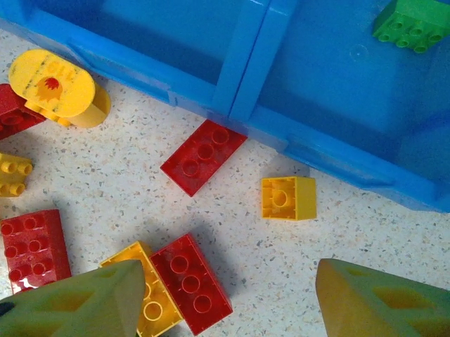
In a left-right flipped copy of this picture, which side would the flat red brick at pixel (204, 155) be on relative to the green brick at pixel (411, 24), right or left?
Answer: right
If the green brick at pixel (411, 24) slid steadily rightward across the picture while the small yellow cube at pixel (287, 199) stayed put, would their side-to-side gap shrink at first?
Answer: no
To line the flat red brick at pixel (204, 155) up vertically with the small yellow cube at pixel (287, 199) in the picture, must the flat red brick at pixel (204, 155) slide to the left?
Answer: no
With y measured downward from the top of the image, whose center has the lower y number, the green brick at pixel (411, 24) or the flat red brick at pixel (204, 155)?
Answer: the green brick
